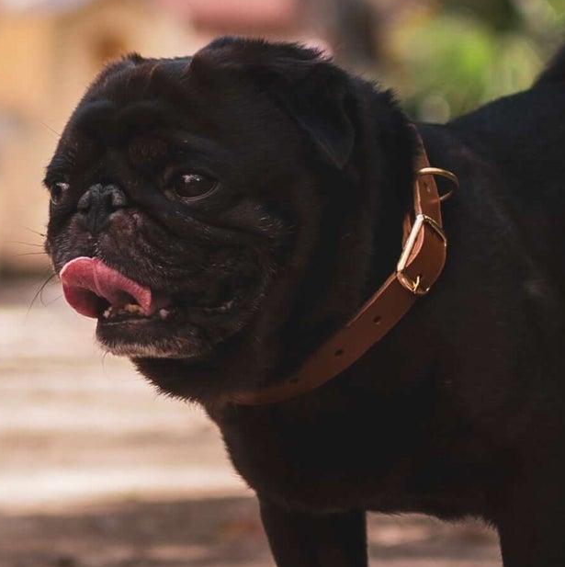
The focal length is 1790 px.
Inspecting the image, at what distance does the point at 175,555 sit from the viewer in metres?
5.24

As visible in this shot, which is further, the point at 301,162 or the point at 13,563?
the point at 13,563

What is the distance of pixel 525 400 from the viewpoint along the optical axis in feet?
8.95

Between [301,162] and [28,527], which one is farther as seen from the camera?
[28,527]

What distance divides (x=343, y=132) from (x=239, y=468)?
0.56m

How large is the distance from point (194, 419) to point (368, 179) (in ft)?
21.2

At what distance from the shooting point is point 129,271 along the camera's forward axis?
2762 millimetres

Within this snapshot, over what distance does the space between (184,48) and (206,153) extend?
26.0m

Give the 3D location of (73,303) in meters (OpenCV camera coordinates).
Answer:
(-0.33, 0.03, 2.85)

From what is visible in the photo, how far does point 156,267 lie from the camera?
2.76 m

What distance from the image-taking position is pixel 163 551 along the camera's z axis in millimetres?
5303

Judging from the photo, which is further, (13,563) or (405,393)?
(13,563)

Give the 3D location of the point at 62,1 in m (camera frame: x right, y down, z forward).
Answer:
(-3.28, -4.20, 26.53)

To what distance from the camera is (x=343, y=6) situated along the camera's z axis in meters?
28.5

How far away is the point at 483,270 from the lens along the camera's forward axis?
282 centimetres

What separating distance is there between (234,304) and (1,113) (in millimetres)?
22153

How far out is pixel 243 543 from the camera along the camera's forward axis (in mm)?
5388

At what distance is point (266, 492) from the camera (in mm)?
2850

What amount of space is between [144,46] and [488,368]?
2491cm

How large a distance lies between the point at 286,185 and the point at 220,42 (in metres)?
0.32

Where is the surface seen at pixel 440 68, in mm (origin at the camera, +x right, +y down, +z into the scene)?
(2033, -2769, 23114)
